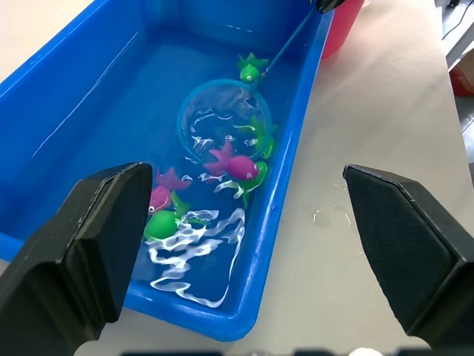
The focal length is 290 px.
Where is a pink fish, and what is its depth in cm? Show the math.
Position in the image: (241, 167)
Edge pixels: (211, 149), (247, 179)
Apparent size = √((247 - 211)² + (179 - 149)²) = 47 px
Real size ≈ 3.6 cm
Depth = focal length × real size / apparent size = 290 × 3.6 / 47 = 22.2 cm
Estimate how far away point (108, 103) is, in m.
0.251
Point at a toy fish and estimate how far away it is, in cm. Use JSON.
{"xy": [250, 64], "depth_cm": 28.7}
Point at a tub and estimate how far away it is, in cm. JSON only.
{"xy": [92, 100], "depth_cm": 24.5}
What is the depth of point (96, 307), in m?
0.065
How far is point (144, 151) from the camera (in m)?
0.227
